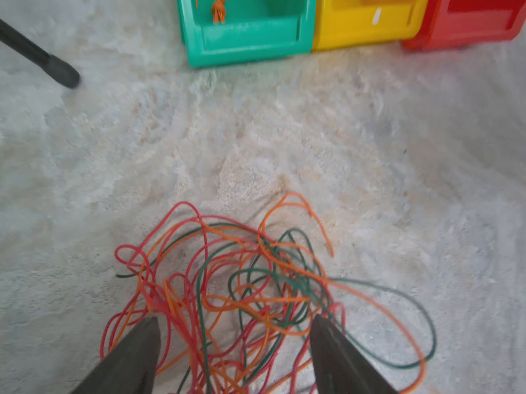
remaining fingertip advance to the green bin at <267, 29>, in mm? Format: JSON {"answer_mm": 192}
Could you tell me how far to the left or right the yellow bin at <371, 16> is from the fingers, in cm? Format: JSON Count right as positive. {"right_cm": 13.3}
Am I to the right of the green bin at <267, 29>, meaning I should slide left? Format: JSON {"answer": false}
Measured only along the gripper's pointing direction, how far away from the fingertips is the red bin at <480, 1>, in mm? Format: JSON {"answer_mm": 280}
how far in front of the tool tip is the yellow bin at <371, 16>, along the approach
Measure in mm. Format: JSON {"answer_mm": 217}
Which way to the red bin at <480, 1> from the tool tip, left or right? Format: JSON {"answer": "right"}
